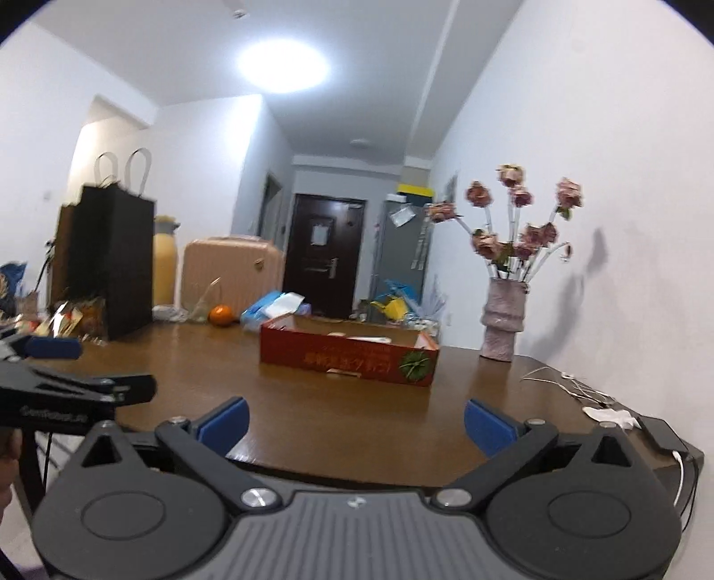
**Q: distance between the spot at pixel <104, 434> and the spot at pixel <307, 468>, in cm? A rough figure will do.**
25 cm

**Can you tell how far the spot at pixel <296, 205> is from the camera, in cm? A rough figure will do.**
516 cm

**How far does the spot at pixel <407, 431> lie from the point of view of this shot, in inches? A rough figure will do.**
16 in

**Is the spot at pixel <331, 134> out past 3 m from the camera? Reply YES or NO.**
YES

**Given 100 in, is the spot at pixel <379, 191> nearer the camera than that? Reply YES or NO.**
NO

